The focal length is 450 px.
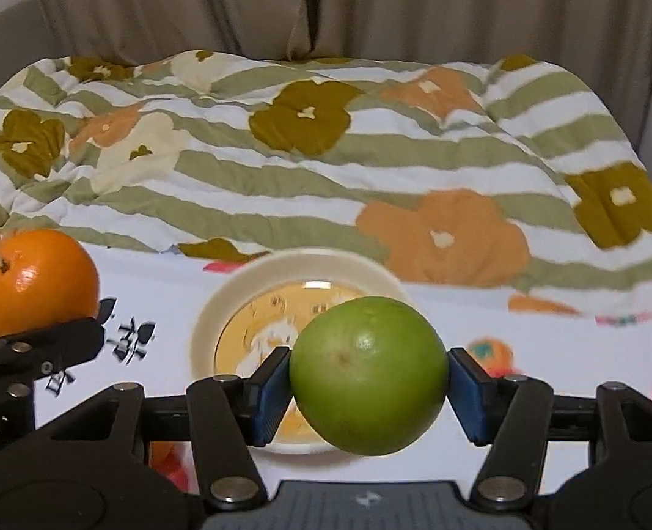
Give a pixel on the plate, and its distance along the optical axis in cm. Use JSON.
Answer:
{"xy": [231, 301], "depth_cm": 42.1}

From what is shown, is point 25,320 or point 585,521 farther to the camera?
point 25,320

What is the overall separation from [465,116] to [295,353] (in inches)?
38.46

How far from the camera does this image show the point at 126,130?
1.051 meters

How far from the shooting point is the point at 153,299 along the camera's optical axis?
1.505ft

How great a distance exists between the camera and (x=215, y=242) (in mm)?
799

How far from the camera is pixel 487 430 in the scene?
9.6cm

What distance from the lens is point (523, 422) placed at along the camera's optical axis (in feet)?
0.248

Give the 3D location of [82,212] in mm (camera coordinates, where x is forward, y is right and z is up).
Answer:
(898, -539, 111)

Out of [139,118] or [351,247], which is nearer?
[351,247]

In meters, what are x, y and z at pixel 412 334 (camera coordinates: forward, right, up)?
(0.122, 0.024, -0.019)

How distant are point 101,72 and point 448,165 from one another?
1.259 meters

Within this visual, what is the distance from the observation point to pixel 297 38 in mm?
1161

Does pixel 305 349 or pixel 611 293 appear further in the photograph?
pixel 611 293

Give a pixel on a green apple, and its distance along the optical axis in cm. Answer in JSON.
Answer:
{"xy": [369, 376], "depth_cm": 11.5}

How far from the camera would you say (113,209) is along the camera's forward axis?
886mm

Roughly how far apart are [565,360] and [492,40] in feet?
3.675

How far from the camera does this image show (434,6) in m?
1.124

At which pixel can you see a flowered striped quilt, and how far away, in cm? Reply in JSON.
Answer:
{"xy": [299, 161], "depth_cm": 92.3}

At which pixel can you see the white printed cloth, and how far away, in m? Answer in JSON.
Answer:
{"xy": [574, 356], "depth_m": 0.363}

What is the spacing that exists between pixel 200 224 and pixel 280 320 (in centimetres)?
47.9
